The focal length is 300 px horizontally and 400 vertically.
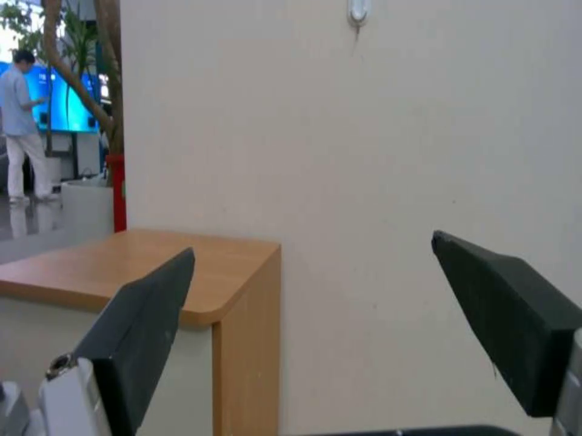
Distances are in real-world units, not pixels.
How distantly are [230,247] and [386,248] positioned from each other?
35.0 cm

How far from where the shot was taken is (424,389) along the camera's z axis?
68.9 cm

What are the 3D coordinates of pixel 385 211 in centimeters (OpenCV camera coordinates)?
(20.9, -1.6, 65.6)

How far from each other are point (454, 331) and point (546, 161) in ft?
1.055

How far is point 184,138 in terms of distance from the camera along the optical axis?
2.365 feet

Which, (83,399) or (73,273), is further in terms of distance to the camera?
(73,273)

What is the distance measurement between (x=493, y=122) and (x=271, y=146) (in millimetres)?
469

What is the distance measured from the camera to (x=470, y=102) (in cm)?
60.0

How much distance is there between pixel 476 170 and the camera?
0.613m

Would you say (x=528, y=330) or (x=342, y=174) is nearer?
(x=528, y=330)

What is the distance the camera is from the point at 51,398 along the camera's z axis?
0.219 ft

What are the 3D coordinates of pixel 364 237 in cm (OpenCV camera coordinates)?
(16.4, 2.9, 67.2)

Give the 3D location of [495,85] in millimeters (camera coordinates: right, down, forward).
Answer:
(411, -205, 589)

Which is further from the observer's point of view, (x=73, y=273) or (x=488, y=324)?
(x=73, y=273)

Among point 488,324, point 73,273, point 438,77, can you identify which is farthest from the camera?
point 438,77

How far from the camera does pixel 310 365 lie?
0.734m

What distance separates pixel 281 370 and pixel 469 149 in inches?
22.80

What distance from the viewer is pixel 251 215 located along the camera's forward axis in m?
0.713

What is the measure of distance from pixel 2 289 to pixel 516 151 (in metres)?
0.926

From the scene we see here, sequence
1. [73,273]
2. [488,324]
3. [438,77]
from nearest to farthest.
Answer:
[488,324]
[73,273]
[438,77]

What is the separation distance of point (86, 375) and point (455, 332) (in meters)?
0.741

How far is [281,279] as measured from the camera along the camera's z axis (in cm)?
71.8

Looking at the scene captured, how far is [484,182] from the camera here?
61.3cm
